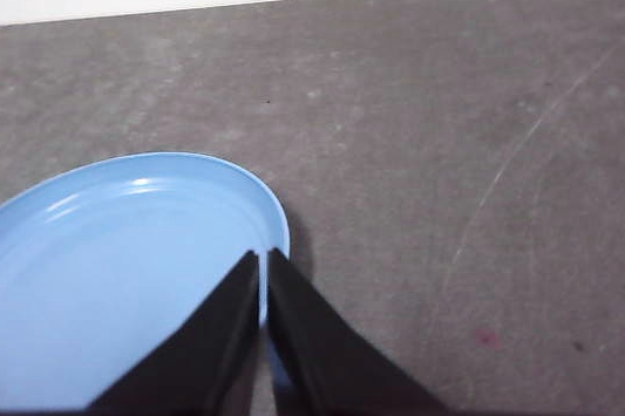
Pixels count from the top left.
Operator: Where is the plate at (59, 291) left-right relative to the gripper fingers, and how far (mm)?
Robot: left by 115
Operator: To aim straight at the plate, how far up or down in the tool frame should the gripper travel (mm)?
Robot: down by 117
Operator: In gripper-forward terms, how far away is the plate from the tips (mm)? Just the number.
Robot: 146
